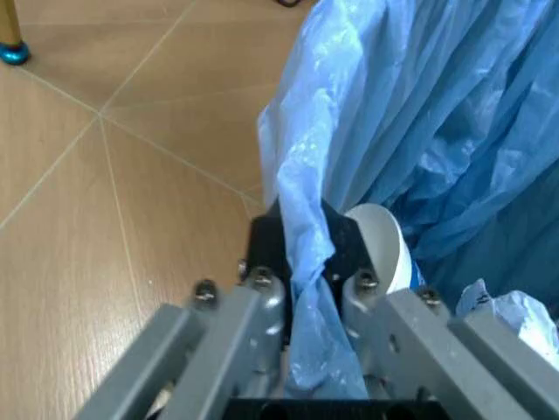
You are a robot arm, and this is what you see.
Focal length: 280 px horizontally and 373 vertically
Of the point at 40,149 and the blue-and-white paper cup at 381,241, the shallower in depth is the blue-and-white paper cup at 381,241.
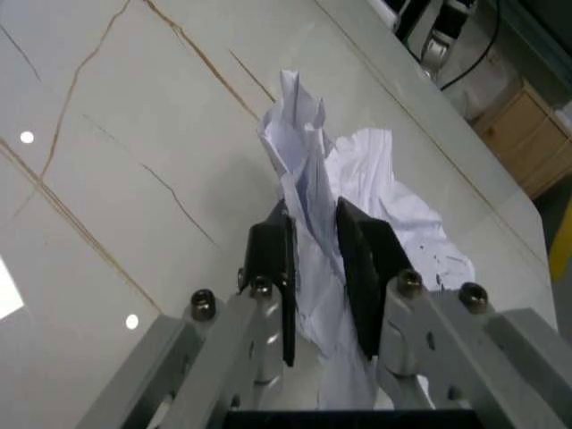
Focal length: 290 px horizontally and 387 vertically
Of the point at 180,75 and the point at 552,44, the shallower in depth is the point at 180,75.
